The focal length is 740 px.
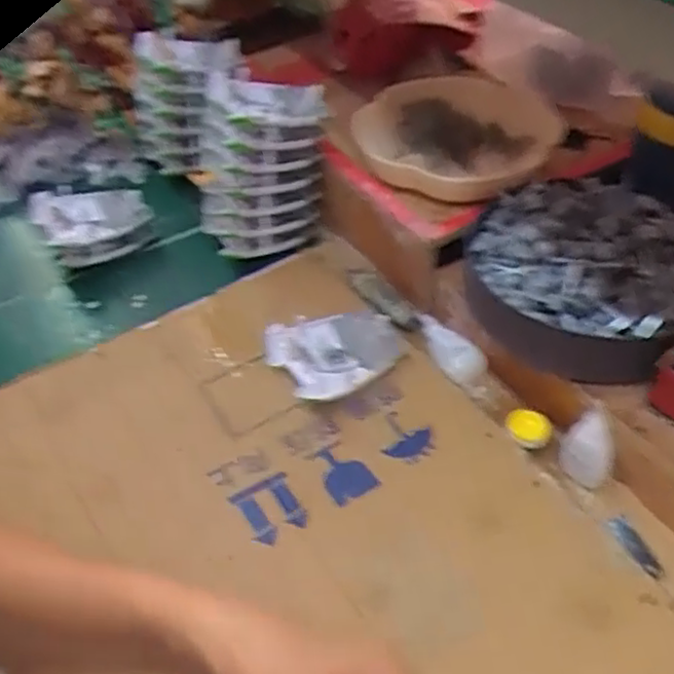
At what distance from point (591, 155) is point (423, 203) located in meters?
0.188

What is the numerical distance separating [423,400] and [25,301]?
43.7cm

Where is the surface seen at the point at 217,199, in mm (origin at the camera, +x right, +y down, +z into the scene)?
(-122, -140, 763)

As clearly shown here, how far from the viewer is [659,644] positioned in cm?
47.6

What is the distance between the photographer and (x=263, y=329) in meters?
0.681

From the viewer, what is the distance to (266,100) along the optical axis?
2.305 feet

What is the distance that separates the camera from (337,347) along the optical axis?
0.667m

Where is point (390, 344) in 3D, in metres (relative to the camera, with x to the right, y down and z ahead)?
(0.049, 0.007, 0.670)

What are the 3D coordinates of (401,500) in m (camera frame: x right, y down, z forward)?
(0.049, 0.126, 0.567)

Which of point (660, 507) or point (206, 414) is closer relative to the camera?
point (660, 507)

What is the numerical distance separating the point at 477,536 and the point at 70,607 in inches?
11.05

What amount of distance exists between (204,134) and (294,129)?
124mm

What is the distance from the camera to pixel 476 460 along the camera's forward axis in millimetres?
588

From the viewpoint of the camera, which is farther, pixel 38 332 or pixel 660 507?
pixel 38 332

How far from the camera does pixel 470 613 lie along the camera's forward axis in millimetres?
489

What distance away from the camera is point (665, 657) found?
47.0 cm

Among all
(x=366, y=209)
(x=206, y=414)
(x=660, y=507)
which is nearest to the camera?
(x=660, y=507)

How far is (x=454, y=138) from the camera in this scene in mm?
746

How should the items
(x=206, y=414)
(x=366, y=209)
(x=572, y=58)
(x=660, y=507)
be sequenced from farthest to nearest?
(x=572, y=58)
(x=366, y=209)
(x=206, y=414)
(x=660, y=507)

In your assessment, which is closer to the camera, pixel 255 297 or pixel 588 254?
pixel 588 254

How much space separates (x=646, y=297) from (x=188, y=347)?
15.85 inches

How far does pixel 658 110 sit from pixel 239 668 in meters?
0.560

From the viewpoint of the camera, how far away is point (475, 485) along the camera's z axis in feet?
1.872
